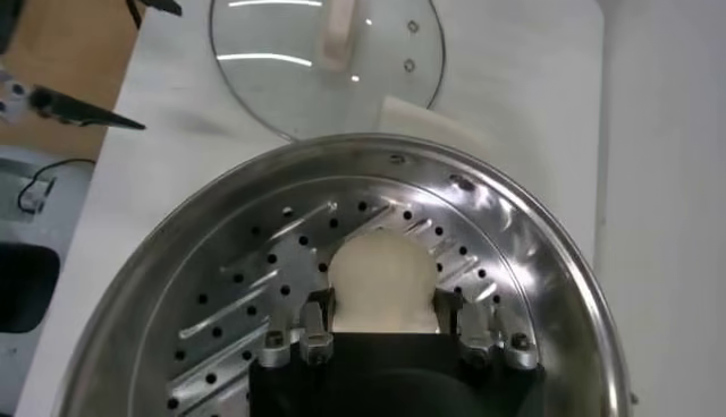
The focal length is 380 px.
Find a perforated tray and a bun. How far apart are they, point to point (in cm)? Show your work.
Perforated tray: at (272, 266), depth ≈ 25.8 cm
Bun: at (380, 278), depth ≈ 22.8 cm
Difference across the image ≈ 7.3 cm
Depth difference = 25.8 - 22.8 = 3.0 cm
Total distance = √(difference across the image² + depth difference²) = √(7.3² + 3.0²) = 7.9 cm
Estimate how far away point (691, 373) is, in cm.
36.7
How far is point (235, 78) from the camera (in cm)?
43.1
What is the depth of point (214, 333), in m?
0.244
